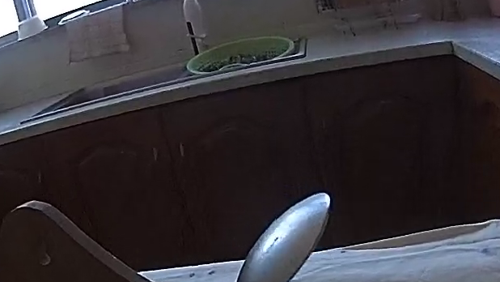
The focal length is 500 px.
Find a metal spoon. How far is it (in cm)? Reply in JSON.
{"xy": [281, 251], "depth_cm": 12.0}
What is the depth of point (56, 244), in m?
0.146
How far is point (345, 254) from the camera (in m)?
0.415
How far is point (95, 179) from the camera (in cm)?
130.3
